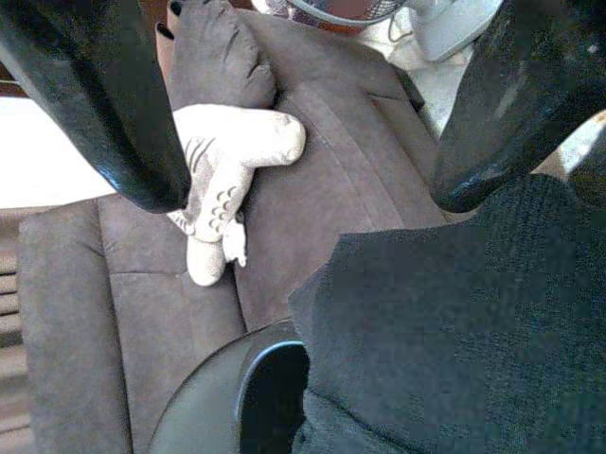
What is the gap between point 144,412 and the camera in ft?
2.624

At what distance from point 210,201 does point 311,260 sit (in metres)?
0.262

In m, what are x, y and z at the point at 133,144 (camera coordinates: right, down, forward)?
(-0.031, -0.016, 0.068)

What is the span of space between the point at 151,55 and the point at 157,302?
0.882 meters

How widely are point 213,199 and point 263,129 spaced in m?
0.189

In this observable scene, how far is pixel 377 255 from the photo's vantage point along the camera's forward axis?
0.329ft

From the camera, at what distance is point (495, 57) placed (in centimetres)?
7.4

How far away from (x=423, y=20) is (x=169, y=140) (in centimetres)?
88.1

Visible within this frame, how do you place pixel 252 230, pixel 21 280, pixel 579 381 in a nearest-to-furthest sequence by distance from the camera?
pixel 579 381, pixel 252 230, pixel 21 280

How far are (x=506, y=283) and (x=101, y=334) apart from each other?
38.09 inches

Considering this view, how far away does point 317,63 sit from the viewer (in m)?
0.743

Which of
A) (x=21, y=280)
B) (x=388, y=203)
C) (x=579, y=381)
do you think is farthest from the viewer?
(x=21, y=280)

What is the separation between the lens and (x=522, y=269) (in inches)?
2.83

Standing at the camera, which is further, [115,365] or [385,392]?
[115,365]

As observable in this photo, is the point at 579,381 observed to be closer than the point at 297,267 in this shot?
Yes

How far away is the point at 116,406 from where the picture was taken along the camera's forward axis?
811 mm

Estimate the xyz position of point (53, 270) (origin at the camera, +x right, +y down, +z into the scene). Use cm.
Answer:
(-60.4, 9.8, 91.3)

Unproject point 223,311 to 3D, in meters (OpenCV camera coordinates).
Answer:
(-0.181, 0.187, 0.872)

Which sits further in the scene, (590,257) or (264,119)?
(264,119)

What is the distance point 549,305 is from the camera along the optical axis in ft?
0.221

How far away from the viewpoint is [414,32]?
827mm

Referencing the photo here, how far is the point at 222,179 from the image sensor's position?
27.76 inches
